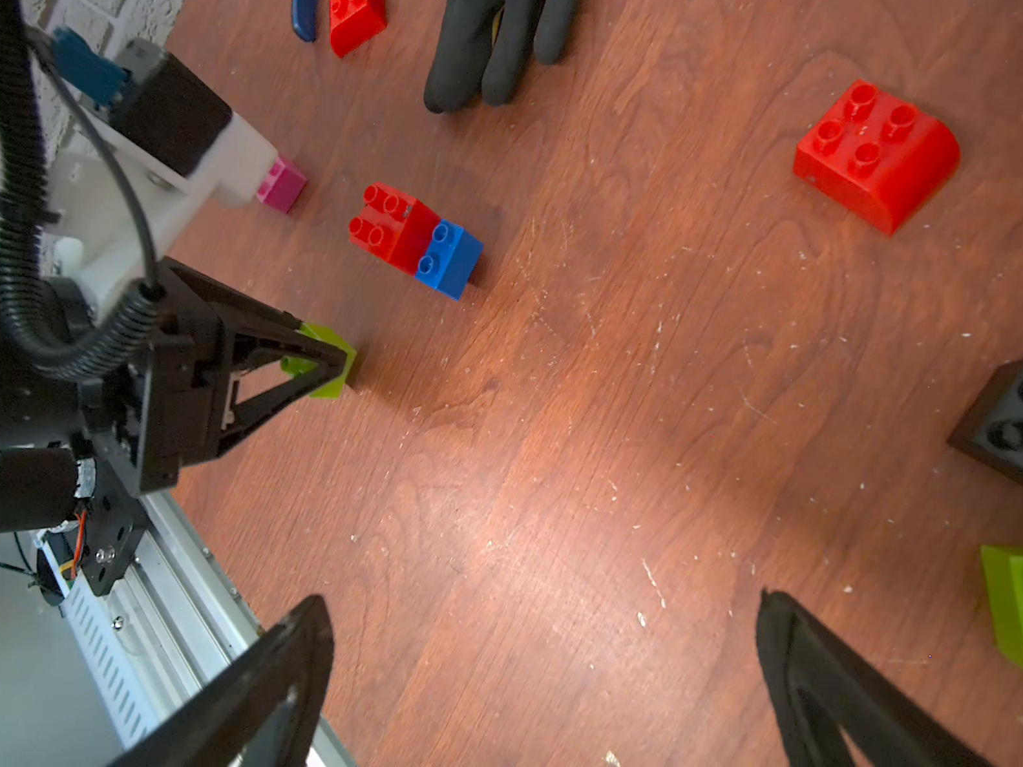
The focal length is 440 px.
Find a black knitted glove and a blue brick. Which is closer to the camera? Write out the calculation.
Black knitted glove: at (477, 65), depth ≈ 25.3 cm
Blue brick: at (447, 264), depth ≈ 21.2 cm
Compare the depths: 21.2 < 25.3
Closer to the camera: blue brick
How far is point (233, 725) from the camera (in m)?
0.065
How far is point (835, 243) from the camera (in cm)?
18.0
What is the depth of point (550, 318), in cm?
22.7
